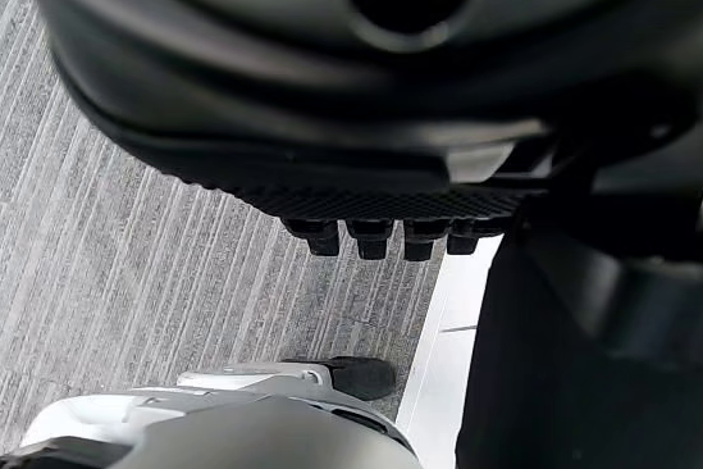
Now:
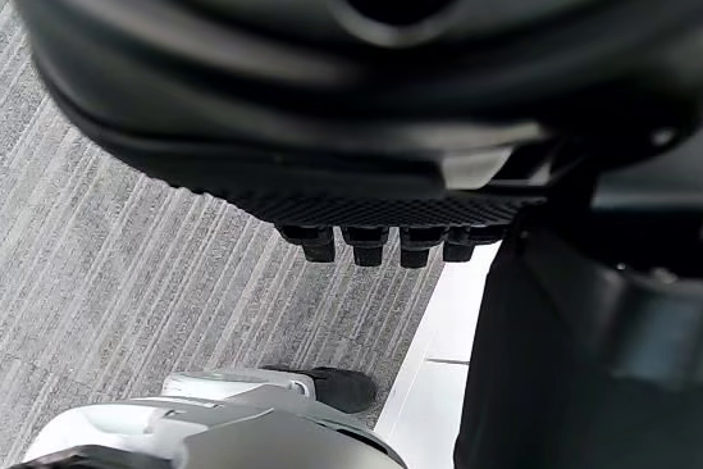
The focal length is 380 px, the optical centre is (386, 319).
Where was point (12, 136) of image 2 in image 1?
[14, 172]
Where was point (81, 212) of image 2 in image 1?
[88, 234]
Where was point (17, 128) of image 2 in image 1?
[17, 164]
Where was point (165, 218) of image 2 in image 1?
[167, 228]
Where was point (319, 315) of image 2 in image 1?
[329, 303]
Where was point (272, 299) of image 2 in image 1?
[280, 293]
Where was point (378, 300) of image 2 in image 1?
[386, 279]
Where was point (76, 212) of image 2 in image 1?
[83, 235]
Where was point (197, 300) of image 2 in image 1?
[209, 304]
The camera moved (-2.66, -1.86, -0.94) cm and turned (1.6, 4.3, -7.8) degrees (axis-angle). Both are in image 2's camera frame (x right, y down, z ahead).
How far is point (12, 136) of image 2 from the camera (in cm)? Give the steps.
In image 1: (14, 172)
Lens distortion: too large to triangulate
Depth ≈ 52.6 cm
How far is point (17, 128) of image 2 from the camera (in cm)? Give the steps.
In image 1: (17, 164)
Lens distortion: too large to triangulate
Depth ≈ 52.7 cm
